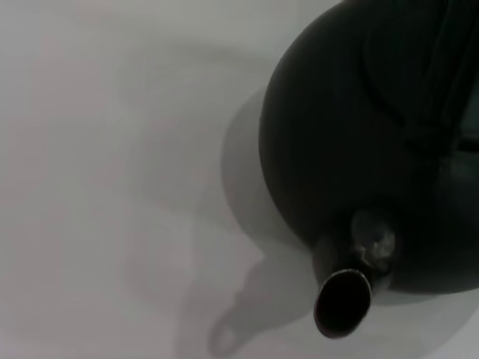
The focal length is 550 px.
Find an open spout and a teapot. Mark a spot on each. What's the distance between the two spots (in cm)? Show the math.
Open spout: at (342, 301), depth ~ 15.6 cm
Teapot: at (411, 155), depth ~ 18.8 cm
Offset in the image plane ~ 5.3 cm
Depth offset = 18.8 - 15.6 = 3.2 cm
Distance = sqrt(offset in the image plane**2 + depth offset**2) = sqrt(5.3**2 + 3.2**2) = 6.2 cm
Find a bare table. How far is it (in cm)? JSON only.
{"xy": [100, 200], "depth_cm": 25.8}
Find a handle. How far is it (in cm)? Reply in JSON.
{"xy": [448, 73], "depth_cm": 15.9}
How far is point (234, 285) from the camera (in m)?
0.244
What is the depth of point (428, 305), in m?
0.249
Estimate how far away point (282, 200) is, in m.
0.216
